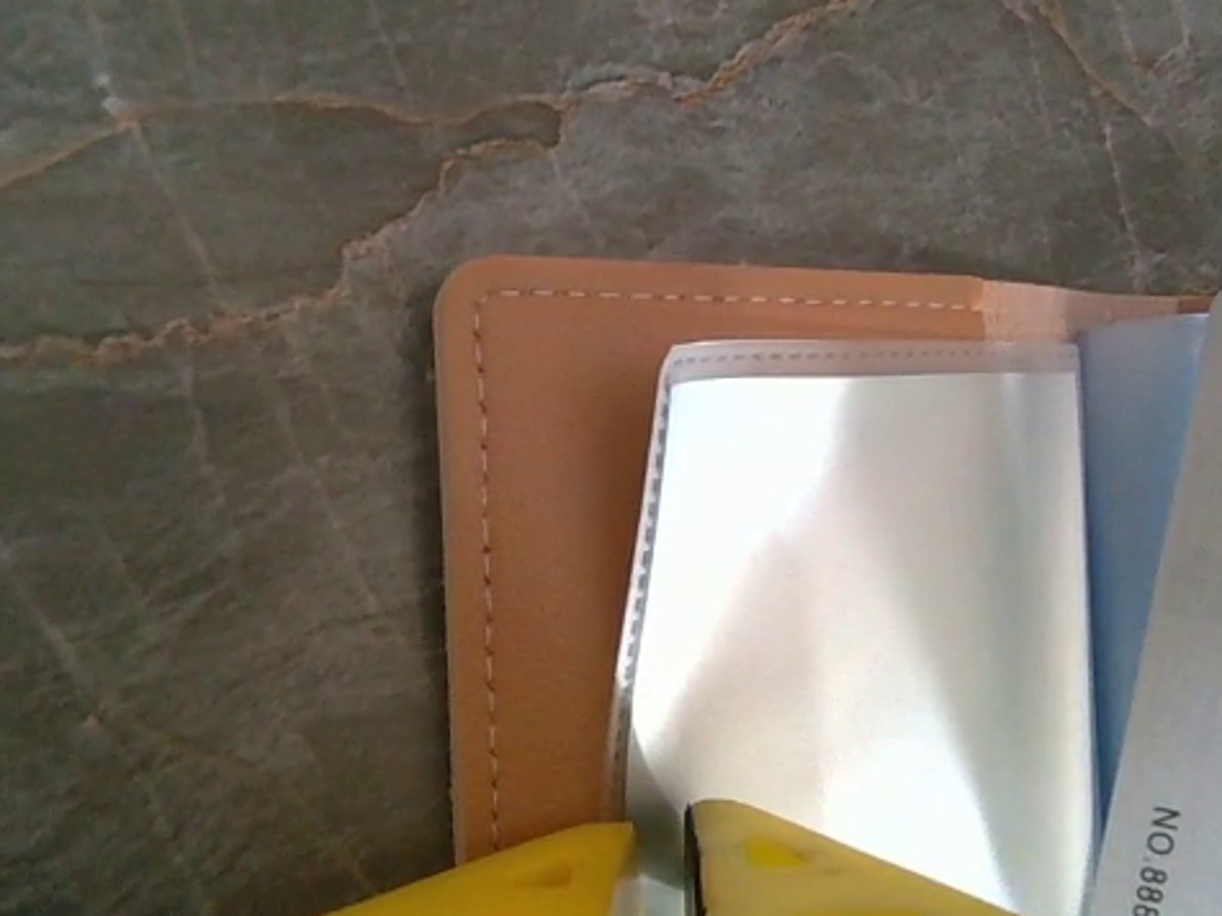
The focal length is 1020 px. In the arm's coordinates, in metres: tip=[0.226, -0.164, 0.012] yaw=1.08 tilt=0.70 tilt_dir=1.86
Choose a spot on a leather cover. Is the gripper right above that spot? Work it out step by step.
Leather cover: at (538, 533)
Where the gripper would land: (652, 857)
Offset right in the picture ≈ -0.010 m
Offset up in the picture ≈ 0.030 m
Picture right, in the arm's axes = (cos(yaw), sin(yaw)) = (cos(1.08), sin(1.08)) = (0.471, 0.882)
Picture up, in the arm's axes = (-sin(yaw), cos(yaw)) = (-0.882, 0.471)
Move = offset right · picture right + offset up · picture up = -0.010 · (0.471, 0.882) + 0.030 · (-0.882, 0.471) = (-0.031, 0.005) m
Target = tip + move = (0.226, -0.164) + (-0.031, 0.005) = (0.195, -0.159) m
Length of the move = √((-0.031)² + 0.005²) = 0.031 m
Lined up (within 0.02 m)? 0.031 ≥ 0.02, so no
